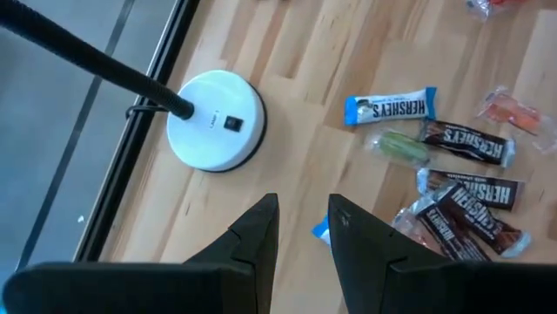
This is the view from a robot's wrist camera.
Query: How wide is the dark wrapper seen at x=474, y=145 where the fingers would close on it? In centimeters, please. No need to be exact.
Result: 3
